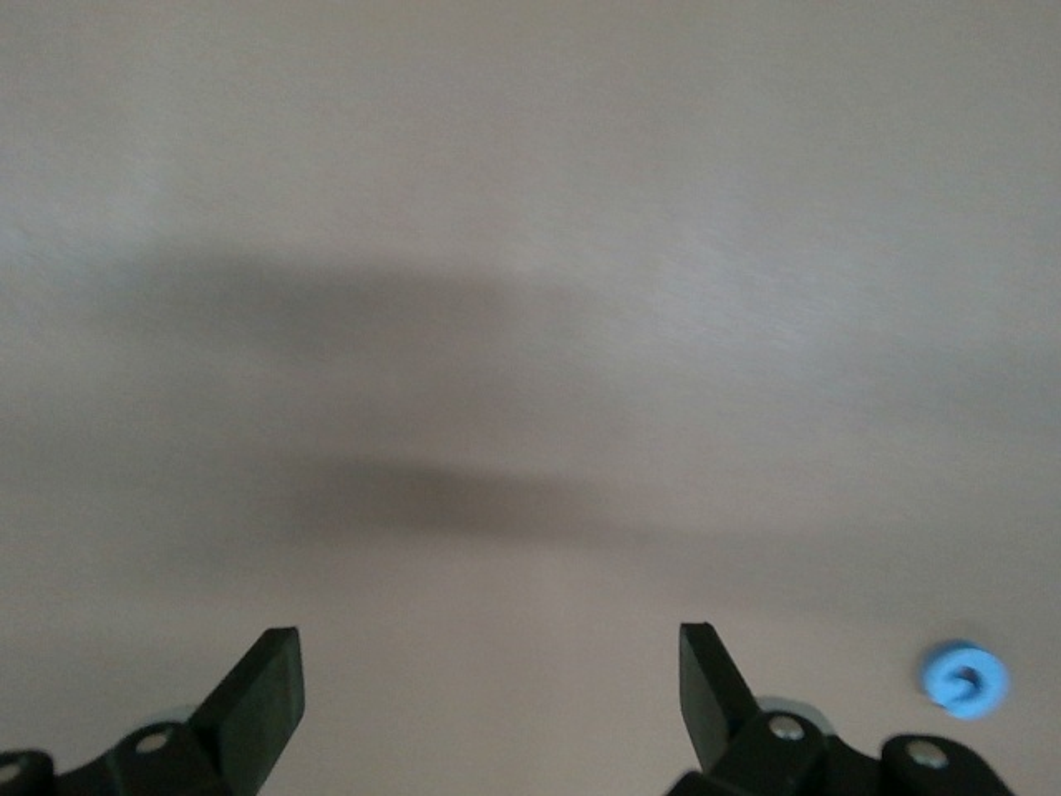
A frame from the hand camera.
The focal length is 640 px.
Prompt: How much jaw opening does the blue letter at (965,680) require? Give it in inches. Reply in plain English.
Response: The physical width of the blue letter at (965,680) comes out to 1.4 in.

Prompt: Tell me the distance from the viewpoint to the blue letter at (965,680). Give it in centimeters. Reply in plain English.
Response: The blue letter at (965,680) appears at a camera distance of 27.8 cm.

